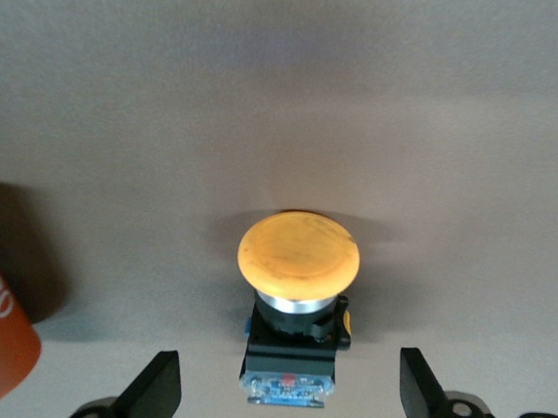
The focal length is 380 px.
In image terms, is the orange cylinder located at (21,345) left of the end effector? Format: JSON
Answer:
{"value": true}
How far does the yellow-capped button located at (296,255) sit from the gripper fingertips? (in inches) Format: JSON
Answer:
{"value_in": 2.7}
